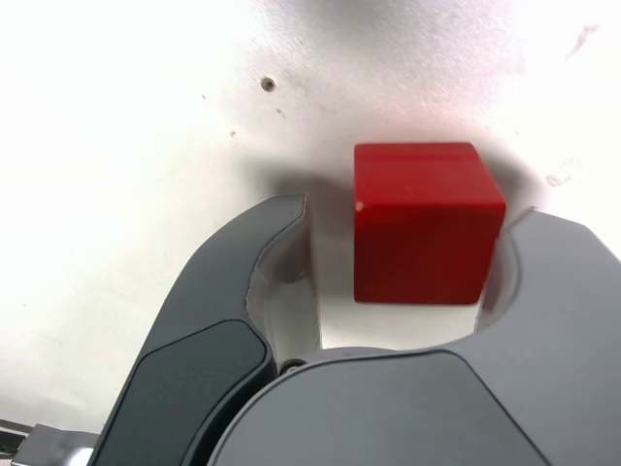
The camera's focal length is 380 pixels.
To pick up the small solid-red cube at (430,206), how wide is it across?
About 3.9 cm.
